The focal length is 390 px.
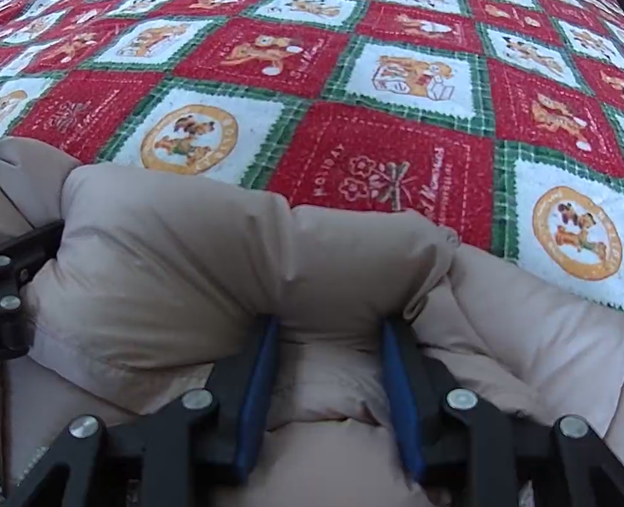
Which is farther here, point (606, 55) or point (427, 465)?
point (606, 55)

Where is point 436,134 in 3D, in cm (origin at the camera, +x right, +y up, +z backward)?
(6.1, 5.9, -17.7)

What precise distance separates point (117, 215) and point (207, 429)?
0.245 feet

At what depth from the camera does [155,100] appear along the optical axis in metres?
0.193

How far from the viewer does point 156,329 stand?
4.12 inches

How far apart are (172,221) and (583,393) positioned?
0.136 metres

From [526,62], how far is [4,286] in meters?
0.339

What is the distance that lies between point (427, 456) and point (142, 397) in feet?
0.273

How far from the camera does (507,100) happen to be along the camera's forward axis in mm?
197

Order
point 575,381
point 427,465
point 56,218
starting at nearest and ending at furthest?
point 427,465
point 575,381
point 56,218

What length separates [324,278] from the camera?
11.2cm

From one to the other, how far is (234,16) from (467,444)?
1.036 ft

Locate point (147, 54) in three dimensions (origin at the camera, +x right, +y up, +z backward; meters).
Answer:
(-0.117, 0.137, -0.225)

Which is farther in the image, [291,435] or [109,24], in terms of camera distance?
[109,24]

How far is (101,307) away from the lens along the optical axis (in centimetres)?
10.1

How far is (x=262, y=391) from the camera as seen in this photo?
89 mm

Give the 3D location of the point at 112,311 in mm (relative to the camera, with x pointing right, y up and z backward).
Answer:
(-59, -18, -101)

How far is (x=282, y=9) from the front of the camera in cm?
27.5

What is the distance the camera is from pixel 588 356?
0.301ft

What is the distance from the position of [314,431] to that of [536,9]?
471 millimetres

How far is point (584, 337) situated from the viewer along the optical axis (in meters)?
0.094

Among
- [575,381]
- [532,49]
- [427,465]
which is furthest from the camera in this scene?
[532,49]

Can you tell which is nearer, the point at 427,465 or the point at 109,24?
the point at 427,465
